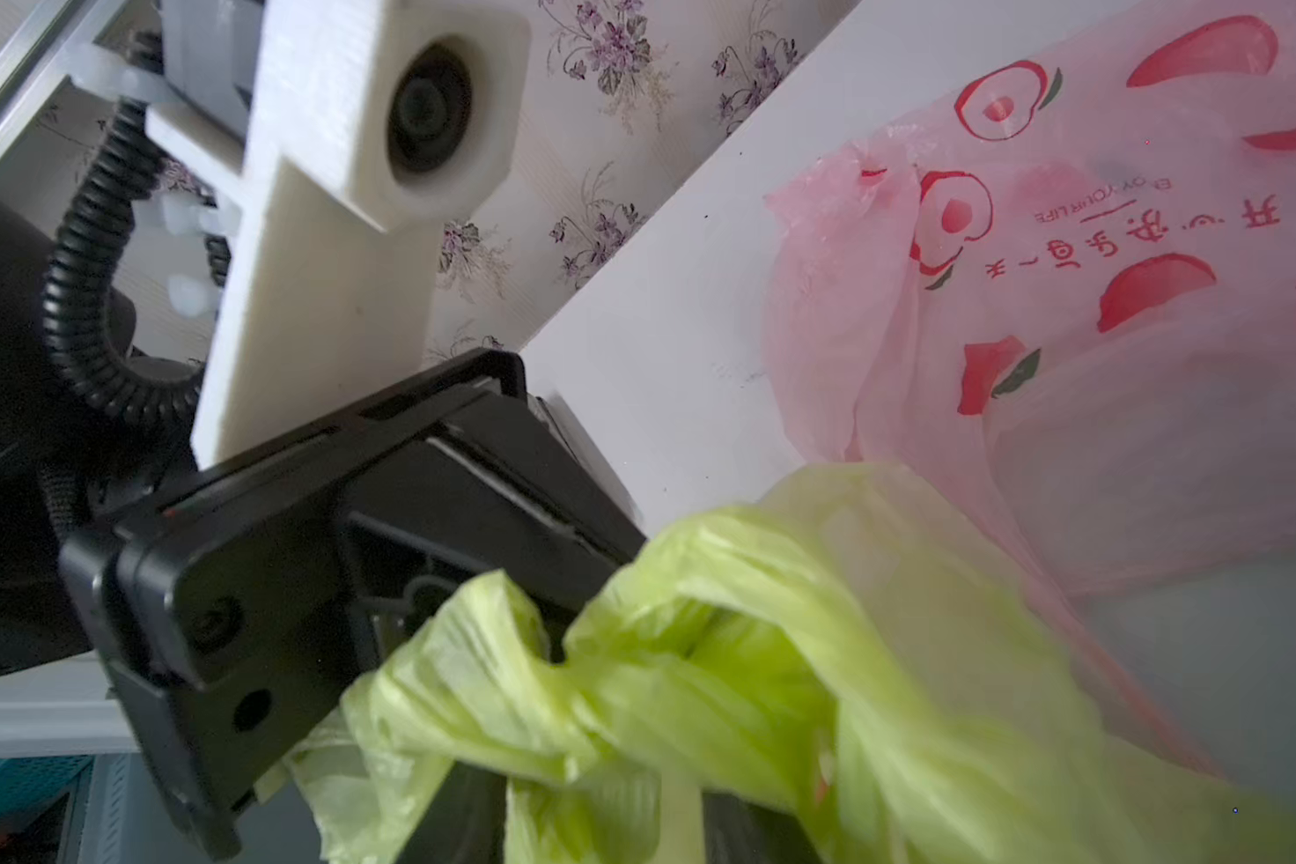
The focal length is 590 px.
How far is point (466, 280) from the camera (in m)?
0.62
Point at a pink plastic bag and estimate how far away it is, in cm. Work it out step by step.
Location: (1104, 304)
Opposite edges: (1053, 47), (1259, 551)
Apparent size = √((1259 − 1053)² + (551 − 47)²) = 544 px
Real size ≈ 29.5 cm
Distance = focal length × real size / apparent size = 590 × 29.5 / 544 = 32.0 cm
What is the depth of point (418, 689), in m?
0.08
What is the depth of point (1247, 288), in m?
0.29
